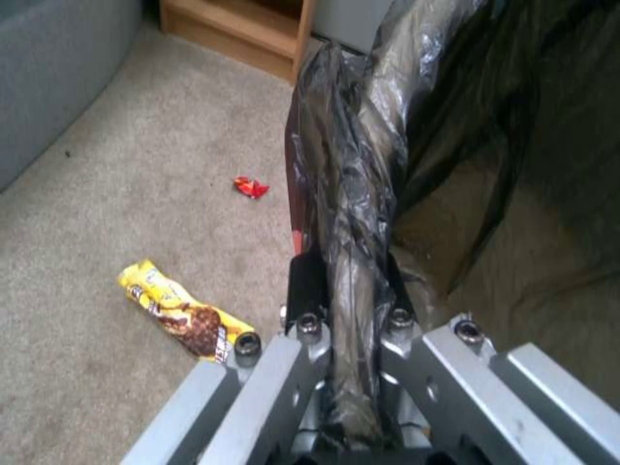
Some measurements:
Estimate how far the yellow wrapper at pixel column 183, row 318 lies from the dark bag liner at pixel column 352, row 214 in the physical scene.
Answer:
about 16.1 inches
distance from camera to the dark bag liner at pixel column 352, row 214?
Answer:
about 4.5 inches
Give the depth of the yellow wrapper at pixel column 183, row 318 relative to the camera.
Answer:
about 18.2 inches
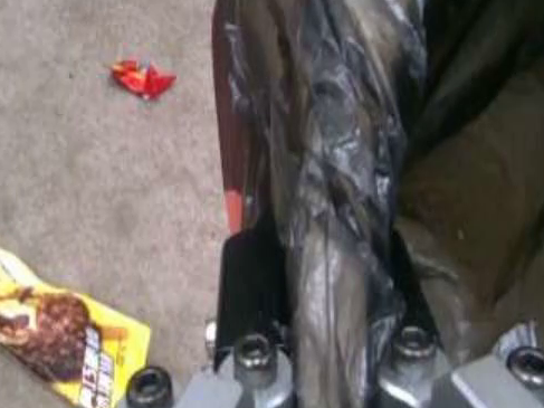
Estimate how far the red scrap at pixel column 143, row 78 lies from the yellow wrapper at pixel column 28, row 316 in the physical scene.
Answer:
about 10.6 inches
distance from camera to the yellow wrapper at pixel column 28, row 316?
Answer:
about 17.0 inches
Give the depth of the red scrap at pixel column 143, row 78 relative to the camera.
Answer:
about 24.9 inches
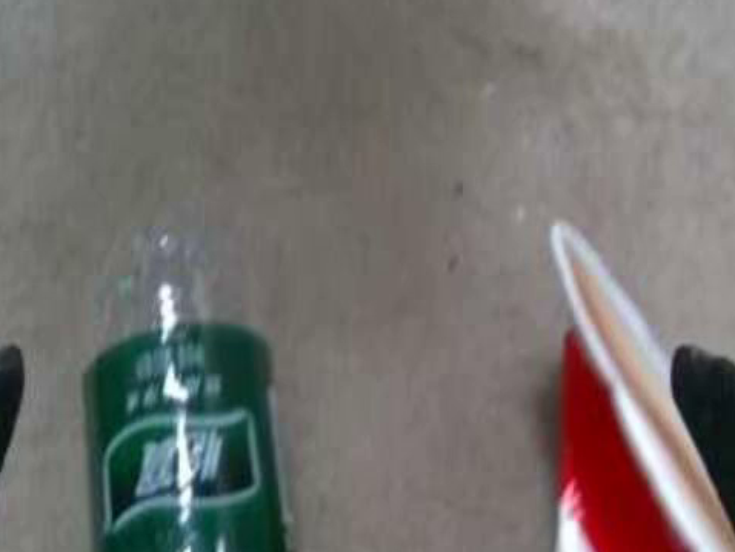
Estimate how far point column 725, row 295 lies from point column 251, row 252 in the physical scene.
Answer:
about 7.4 inches
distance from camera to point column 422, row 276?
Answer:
about 11.5 inches
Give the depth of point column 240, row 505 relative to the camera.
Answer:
about 8.1 inches
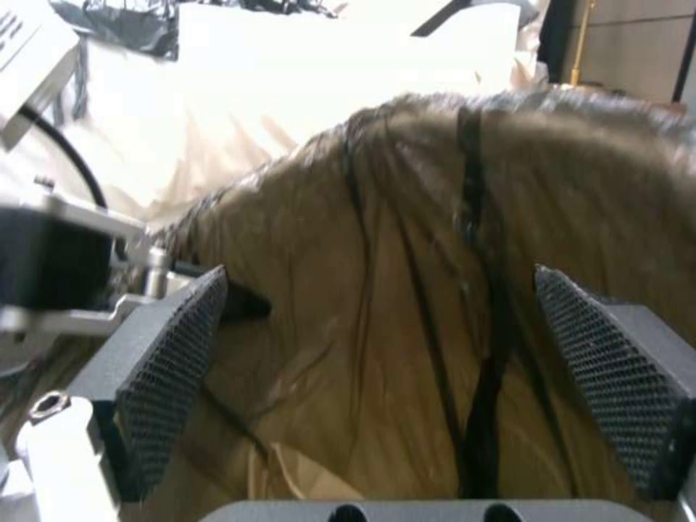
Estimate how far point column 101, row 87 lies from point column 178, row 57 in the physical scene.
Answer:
about 4.9 inches
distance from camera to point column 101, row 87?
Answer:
about 21.6 inches
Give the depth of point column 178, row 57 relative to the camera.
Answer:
about 23.7 inches
